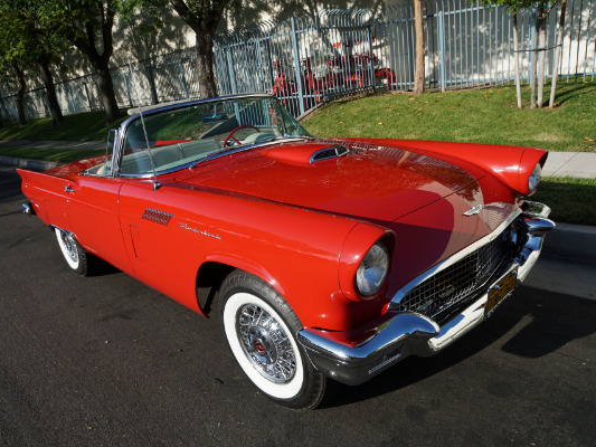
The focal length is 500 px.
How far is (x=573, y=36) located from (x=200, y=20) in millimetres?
8802

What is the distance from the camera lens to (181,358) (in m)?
3.20

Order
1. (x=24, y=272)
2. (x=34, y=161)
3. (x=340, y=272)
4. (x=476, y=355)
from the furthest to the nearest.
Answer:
1. (x=34, y=161)
2. (x=24, y=272)
3. (x=476, y=355)
4. (x=340, y=272)

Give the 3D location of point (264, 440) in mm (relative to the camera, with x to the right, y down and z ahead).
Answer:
(-164, 1059, 2409)

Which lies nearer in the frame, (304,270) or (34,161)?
(304,270)

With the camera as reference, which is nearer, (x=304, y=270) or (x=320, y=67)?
(x=304, y=270)

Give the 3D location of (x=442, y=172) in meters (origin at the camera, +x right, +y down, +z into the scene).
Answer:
(0.89, -0.31, 3.07)

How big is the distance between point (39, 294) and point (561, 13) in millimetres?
8286

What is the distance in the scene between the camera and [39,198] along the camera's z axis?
4.69m

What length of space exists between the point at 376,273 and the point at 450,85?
10994mm

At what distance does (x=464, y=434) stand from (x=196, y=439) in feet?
4.23

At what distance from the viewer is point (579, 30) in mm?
9872

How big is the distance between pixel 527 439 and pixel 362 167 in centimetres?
169

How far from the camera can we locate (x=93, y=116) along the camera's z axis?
71.0 feet

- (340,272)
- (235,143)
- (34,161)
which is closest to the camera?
(340,272)

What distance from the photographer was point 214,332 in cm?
348

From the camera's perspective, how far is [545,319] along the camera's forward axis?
10.6 ft

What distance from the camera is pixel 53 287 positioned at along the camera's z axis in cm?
457

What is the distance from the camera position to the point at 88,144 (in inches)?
605

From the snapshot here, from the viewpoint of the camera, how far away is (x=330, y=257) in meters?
2.08

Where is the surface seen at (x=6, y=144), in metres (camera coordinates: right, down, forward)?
(-12.32, -3.33, 20.64)

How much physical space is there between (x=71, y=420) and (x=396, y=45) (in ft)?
42.8

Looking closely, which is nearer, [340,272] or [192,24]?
[340,272]
